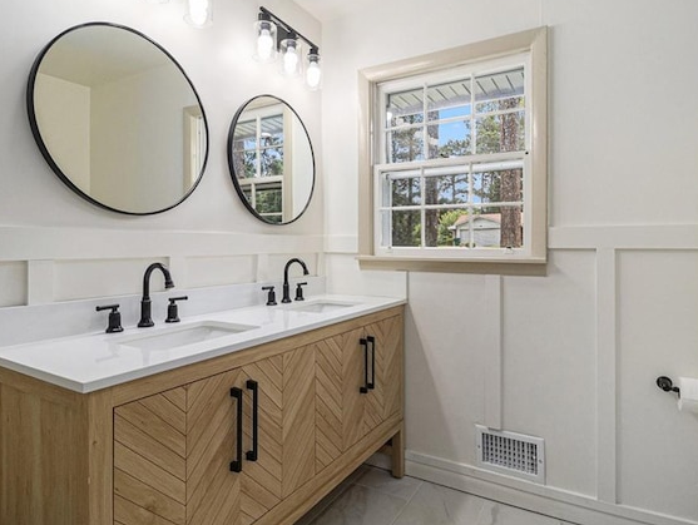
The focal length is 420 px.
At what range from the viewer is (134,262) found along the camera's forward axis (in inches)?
62.6

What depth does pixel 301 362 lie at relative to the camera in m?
1.53

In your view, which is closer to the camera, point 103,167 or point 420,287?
point 103,167

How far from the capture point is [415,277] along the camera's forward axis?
2.27 m

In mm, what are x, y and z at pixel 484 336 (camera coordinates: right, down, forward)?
(670, 365, 2083)

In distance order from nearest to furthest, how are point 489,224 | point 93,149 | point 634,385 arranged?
point 93,149
point 634,385
point 489,224

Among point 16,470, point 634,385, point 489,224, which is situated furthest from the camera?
point 489,224

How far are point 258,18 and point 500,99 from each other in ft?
4.15

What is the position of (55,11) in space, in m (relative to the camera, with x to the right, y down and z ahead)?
(-0.95, -0.81, 1.36)

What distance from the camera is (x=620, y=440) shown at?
1.81 metres

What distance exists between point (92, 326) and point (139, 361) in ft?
1.69

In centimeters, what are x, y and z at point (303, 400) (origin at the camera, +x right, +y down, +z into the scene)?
(-16, 50, 154)

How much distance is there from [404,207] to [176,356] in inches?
61.6

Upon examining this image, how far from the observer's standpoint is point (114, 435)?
0.97m

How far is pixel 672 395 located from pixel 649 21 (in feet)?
5.06

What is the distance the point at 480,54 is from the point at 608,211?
0.97 meters

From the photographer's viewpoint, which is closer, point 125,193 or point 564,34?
point 125,193

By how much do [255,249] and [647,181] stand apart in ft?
5.82

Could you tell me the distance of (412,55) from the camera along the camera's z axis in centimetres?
225

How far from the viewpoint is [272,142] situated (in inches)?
86.7

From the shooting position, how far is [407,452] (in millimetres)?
2294

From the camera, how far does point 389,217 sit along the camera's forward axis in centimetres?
243

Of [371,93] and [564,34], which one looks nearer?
[564,34]
